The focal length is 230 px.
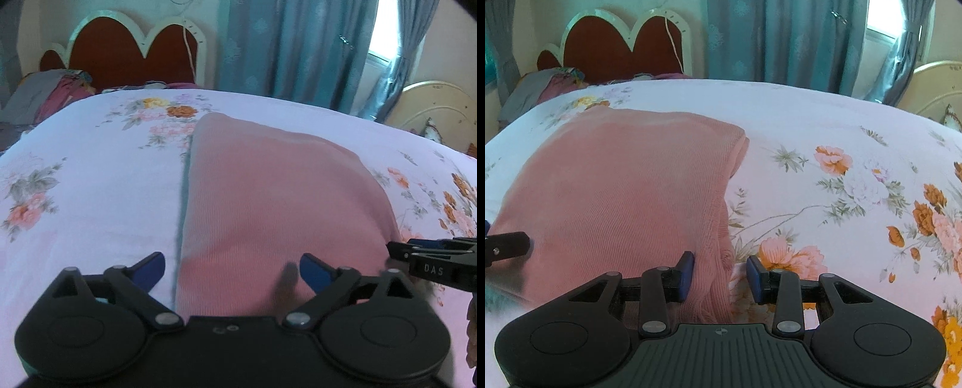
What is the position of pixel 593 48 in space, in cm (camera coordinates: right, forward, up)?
(-86.9, 112.5, 99.8)

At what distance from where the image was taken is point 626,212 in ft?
0.455

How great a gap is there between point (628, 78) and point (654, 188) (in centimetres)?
144.9

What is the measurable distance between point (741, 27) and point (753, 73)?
272 millimetres

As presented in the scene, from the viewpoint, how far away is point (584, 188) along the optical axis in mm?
151

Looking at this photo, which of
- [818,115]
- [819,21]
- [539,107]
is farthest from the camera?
[819,21]

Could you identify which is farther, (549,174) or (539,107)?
(539,107)

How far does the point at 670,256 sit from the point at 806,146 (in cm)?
17.6

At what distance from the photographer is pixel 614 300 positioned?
0.067 metres

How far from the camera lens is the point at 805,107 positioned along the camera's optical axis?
0.306 m

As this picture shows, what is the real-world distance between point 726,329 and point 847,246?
11.6 cm

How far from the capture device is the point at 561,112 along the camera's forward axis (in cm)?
33.2

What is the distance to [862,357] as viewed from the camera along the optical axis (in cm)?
3.8

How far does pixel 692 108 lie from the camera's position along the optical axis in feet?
0.962

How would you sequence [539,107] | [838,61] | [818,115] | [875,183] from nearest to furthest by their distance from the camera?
[875,183] < [818,115] < [539,107] < [838,61]

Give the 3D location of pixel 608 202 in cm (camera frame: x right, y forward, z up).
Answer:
(-7.9, 14.2, -0.5)

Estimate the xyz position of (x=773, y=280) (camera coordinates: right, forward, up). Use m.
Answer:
(0.021, 0.091, -0.037)

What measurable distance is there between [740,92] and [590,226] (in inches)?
11.95

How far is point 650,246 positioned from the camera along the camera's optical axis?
0.414 feet

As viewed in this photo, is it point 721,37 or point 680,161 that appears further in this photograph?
point 721,37

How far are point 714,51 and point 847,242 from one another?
4.092 feet

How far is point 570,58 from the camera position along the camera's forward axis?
1.168 meters
